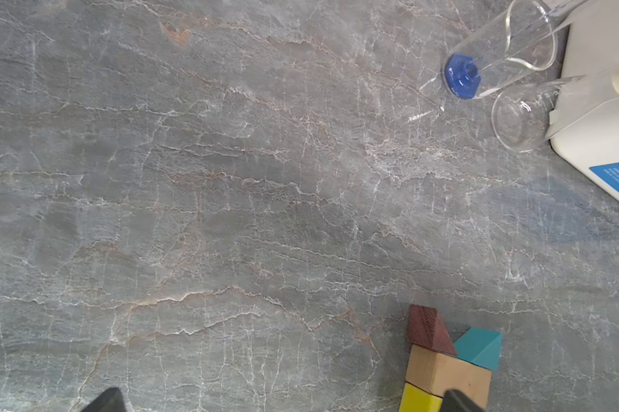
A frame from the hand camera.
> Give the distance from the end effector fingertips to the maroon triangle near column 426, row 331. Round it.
Approximately 0.20 m
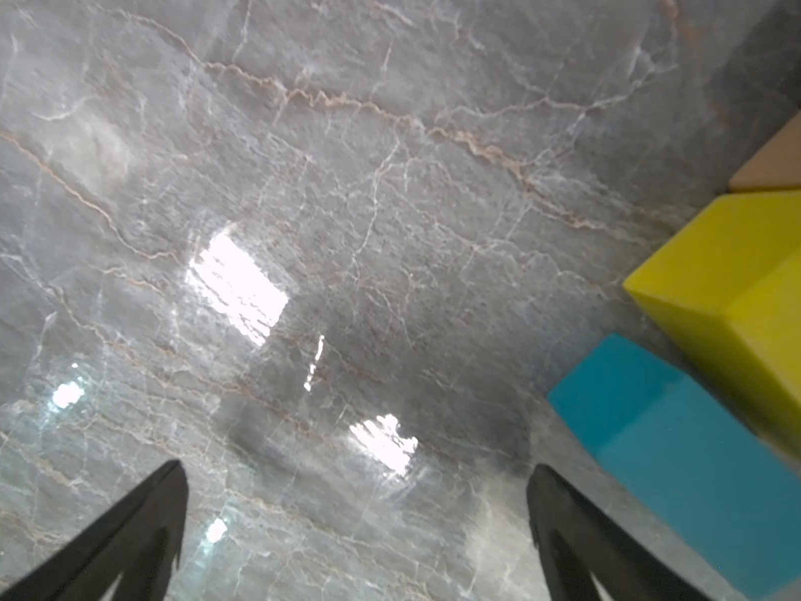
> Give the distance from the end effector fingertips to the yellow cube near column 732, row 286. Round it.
Approximately 0.09 m
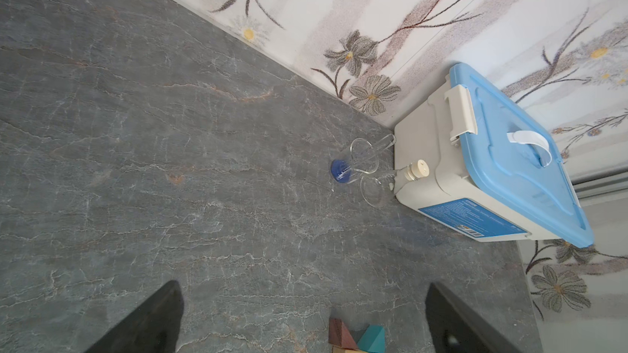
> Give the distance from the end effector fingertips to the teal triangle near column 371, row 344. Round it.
Approximately 0.32 m
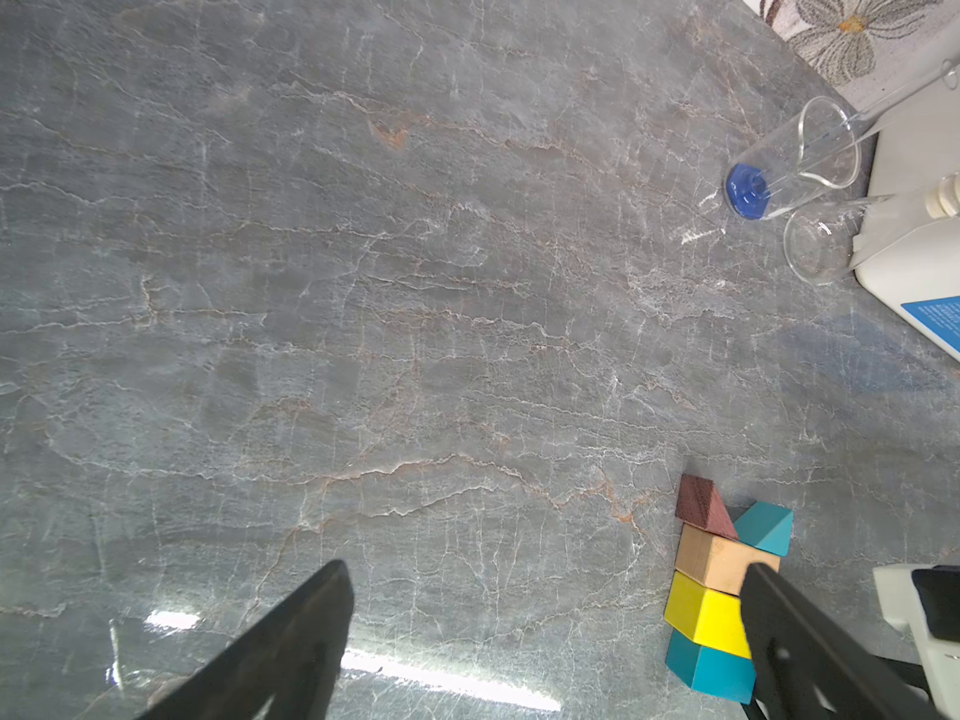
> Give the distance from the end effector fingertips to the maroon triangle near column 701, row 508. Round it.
Approximately 0.19 m
